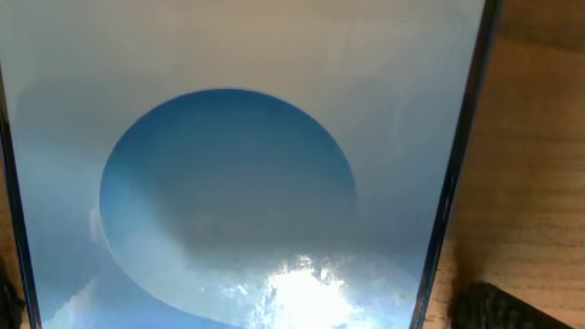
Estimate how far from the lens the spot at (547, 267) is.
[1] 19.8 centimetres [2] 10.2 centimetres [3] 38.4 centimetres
2
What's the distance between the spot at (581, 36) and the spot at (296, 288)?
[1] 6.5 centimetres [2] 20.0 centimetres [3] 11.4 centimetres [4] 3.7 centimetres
1
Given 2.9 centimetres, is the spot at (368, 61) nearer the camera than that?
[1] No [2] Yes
1
